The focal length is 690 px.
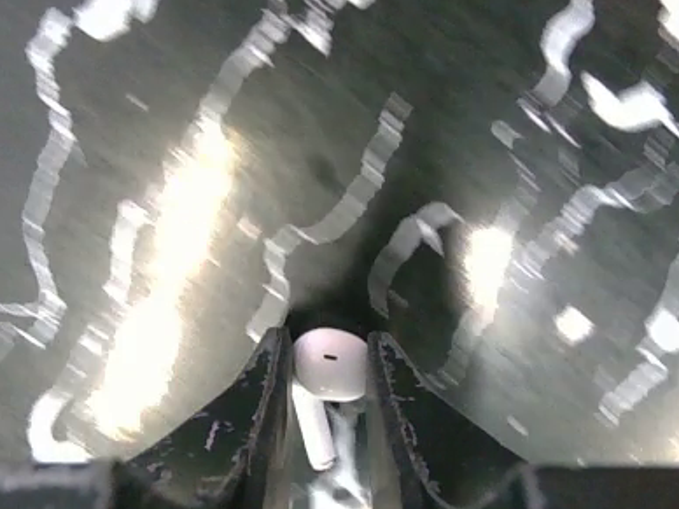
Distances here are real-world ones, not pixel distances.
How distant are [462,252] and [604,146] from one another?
0.037 m

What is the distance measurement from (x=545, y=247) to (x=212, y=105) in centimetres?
7.8

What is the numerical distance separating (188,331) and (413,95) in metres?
0.073

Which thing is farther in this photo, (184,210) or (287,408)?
(184,210)

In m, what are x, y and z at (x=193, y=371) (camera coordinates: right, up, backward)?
(-0.034, -0.027, -0.157)

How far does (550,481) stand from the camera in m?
0.037

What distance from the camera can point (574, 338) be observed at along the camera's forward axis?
0.151 meters

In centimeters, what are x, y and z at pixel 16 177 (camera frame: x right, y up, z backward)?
(-7.2, 1.7, -15.3)

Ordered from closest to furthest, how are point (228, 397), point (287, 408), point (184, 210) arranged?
point (228, 397)
point (287, 408)
point (184, 210)

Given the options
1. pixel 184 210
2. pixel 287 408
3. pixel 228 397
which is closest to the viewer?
pixel 228 397

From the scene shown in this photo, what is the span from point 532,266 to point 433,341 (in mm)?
27

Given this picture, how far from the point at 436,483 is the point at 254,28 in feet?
0.351

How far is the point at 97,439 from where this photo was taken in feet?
0.530

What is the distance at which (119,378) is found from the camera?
159mm

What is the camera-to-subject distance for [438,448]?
0.084 meters

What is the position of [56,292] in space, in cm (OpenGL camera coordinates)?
(-6.5, -0.9, -15.7)

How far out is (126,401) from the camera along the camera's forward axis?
0.160 meters

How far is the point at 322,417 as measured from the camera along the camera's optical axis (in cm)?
15.6

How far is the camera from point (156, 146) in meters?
0.150

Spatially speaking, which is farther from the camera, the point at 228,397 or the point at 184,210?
the point at 184,210

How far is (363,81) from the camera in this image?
0.146 metres

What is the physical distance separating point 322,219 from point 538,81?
54 mm
